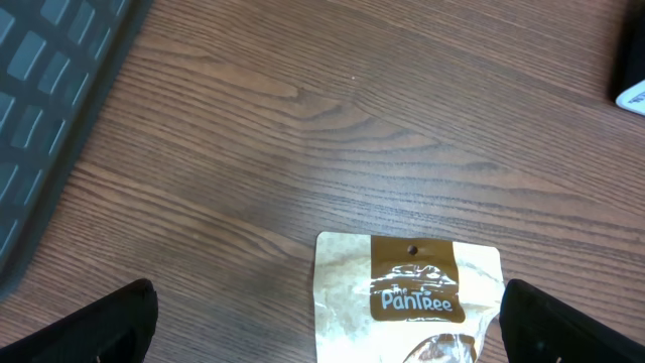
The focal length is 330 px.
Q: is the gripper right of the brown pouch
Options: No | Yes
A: No
